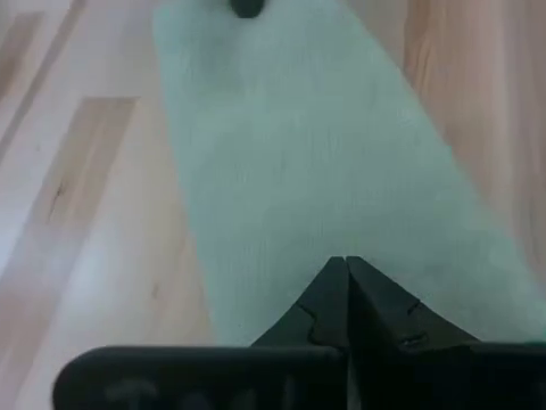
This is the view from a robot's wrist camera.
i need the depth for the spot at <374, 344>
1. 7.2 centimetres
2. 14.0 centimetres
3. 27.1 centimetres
1

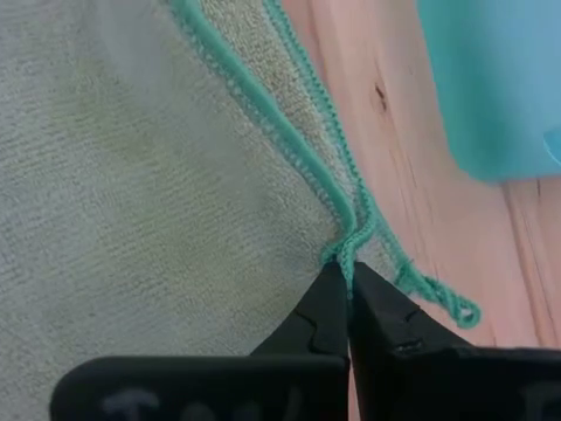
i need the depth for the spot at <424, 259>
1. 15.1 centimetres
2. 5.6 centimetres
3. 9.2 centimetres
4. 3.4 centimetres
1

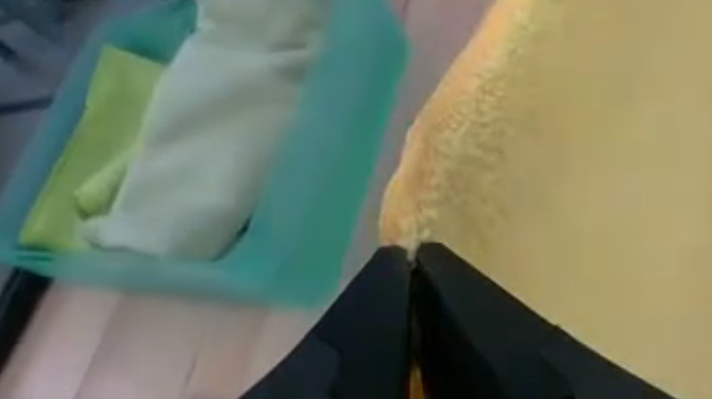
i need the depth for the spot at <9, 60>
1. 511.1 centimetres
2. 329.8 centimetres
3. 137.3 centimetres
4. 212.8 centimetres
2

